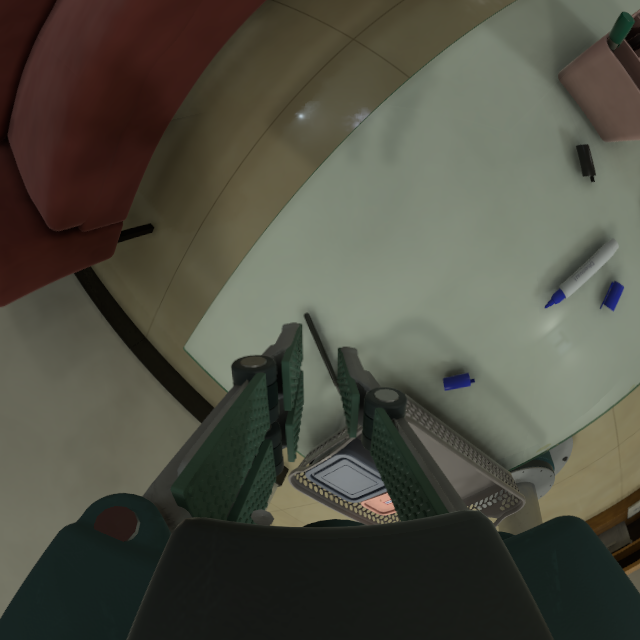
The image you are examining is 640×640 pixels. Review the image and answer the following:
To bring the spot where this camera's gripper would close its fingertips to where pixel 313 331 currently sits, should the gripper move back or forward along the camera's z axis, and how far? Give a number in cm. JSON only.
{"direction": "forward", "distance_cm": 15.7}

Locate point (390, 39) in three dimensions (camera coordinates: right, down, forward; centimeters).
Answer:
(17.3, -69.0, 41.9)

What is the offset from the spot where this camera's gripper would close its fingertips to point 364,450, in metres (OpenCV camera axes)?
(0.065, 0.155, 0.202)

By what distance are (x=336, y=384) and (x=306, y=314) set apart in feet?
0.334

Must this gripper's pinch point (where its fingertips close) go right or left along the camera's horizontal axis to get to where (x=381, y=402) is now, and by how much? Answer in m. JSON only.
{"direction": "right", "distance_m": 0.026}

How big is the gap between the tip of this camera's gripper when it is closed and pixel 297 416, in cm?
3.2

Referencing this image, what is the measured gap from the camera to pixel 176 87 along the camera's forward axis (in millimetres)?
400

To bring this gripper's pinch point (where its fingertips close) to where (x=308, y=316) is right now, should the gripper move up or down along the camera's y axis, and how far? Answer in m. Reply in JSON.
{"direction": "up", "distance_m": 0.041}

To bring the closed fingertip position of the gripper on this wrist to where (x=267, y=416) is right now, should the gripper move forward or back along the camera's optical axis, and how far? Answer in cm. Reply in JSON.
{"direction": "back", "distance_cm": 6.2}

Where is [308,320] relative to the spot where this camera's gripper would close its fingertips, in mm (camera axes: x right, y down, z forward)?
(-14, -36, 152)

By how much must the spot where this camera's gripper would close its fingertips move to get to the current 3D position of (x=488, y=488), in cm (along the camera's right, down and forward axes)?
(30.2, 26.6, 20.0)

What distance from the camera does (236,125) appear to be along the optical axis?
24.49 inches

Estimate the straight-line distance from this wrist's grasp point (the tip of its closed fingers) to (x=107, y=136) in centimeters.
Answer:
63.4

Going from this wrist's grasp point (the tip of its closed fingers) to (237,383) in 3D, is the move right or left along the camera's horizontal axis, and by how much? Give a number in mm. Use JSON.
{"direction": "left", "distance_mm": 35}

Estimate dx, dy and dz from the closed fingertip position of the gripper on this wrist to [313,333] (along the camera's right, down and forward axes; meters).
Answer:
(-0.008, -0.021, 0.157)

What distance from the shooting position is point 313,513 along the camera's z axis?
1391 mm

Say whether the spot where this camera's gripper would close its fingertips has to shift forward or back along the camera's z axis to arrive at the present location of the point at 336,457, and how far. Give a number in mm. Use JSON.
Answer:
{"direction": "forward", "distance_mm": 185}

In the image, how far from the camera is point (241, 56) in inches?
20.38
